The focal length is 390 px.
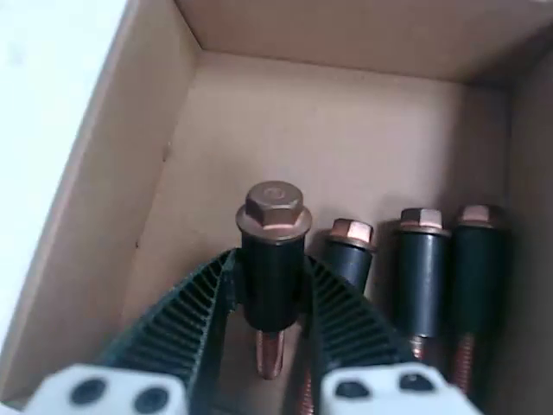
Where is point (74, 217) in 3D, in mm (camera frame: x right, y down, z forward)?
(-71, 3, 132)

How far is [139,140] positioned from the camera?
161 millimetres

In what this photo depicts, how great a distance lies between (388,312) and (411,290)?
0.019 metres

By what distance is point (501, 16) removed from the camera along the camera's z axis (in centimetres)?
13.8

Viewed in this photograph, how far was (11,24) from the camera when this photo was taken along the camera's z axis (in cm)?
22.2

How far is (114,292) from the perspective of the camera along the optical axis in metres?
0.158

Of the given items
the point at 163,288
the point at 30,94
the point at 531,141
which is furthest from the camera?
the point at 30,94

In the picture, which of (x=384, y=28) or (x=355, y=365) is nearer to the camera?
(x=355, y=365)

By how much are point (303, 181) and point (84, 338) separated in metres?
0.105

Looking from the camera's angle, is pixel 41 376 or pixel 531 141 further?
pixel 531 141

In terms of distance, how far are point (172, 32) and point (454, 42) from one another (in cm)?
11.8

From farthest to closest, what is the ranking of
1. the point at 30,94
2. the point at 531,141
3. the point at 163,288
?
the point at 30,94
the point at 163,288
the point at 531,141

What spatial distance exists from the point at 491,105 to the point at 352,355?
0.450ft

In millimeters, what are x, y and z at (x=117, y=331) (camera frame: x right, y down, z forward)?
(-69, 52, 163)

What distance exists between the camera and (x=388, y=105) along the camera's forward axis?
178 millimetres

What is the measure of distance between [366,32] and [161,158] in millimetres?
105

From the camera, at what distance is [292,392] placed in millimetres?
147

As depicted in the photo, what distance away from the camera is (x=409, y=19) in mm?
148

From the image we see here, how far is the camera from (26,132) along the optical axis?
0.653 ft

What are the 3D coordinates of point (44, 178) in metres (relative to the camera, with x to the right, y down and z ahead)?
(-0.117, -0.014, 0.190)

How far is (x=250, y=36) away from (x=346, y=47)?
0.044 metres

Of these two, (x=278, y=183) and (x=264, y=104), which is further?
(x=264, y=104)

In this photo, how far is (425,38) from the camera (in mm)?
155
